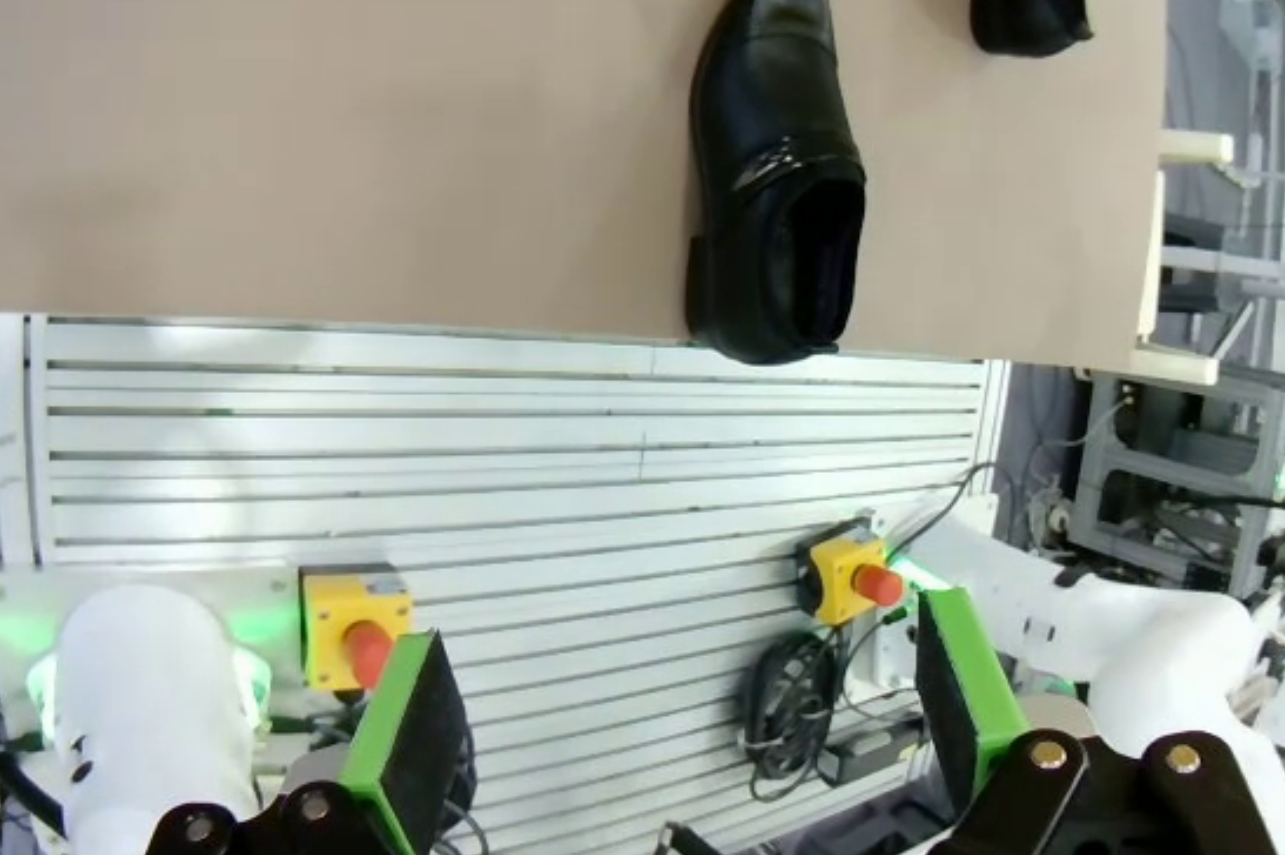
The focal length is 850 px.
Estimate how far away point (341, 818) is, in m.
0.10
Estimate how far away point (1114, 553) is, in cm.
241.5
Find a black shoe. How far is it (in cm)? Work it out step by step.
Position in the image: (776, 153)
Endpoints: (699, 156), (859, 160)
Size in the image = √((859 - 699)² + (160 - 156)²) = 160 px
Physical size ≈ 9.8 cm
Depth = focal length × physical size / size in the image = 850 × 9.8 / 160 = 52.1 cm
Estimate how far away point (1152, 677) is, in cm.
64.2
